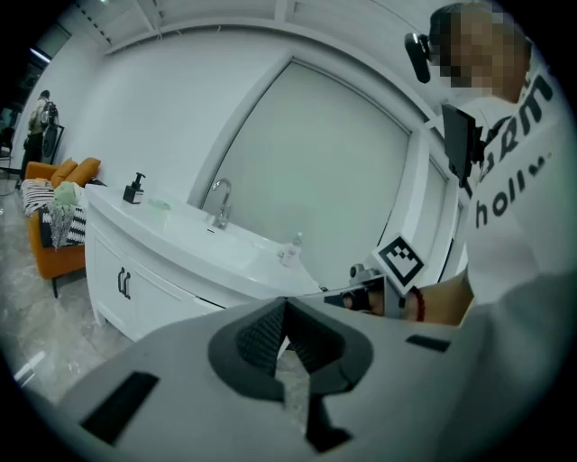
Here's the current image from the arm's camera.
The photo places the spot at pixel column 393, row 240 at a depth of 5.9 in.
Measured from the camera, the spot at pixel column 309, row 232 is 43.0 in away.
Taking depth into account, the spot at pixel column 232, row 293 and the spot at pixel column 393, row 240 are 15.6 in apart.
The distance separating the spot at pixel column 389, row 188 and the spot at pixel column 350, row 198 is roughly 19.9 in.
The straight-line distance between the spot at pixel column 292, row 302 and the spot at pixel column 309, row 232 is 39.9 in.
